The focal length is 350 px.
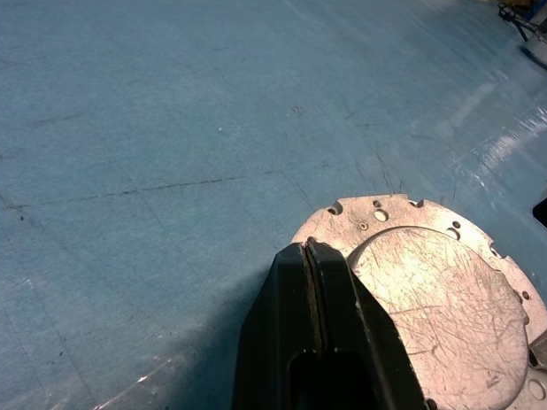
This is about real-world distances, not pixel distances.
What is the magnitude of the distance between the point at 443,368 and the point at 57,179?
0.131 m

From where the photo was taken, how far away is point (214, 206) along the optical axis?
0.135 metres

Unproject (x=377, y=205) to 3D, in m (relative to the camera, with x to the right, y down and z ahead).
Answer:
(0.038, 0.000, 0.128)

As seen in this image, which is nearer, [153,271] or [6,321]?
[6,321]

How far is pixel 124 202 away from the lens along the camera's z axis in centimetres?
12.1

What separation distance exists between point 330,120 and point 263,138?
5.4 centimetres

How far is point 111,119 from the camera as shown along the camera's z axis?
0.143m

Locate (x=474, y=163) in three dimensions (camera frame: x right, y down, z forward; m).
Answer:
(0.142, -0.029, 0.245)

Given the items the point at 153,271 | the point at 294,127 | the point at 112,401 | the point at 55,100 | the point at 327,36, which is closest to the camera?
the point at 112,401

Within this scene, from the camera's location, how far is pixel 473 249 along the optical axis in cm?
12.1

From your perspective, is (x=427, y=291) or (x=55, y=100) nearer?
(x=427, y=291)

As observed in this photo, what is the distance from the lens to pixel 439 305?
10.2 cm

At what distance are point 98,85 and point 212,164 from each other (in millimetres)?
61

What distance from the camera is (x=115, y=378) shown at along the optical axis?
0.090 m

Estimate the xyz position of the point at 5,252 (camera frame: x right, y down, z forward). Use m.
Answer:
(-0.076, 0.014, 0.098)

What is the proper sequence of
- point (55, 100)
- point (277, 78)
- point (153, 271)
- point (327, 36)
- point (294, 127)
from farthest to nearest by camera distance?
point (327, 36)
point (277, 78)
point (294, 127)
point (55, 100)
point (153, 271)

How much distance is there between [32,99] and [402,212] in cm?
14.7

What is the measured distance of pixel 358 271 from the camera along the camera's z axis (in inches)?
4.13

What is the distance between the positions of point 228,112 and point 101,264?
100mm

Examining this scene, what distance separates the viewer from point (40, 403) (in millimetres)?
82

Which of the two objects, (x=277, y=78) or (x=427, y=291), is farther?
(x=277, y=78)

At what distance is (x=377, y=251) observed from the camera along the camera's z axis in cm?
11.1

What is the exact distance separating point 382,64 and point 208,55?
16.3cm
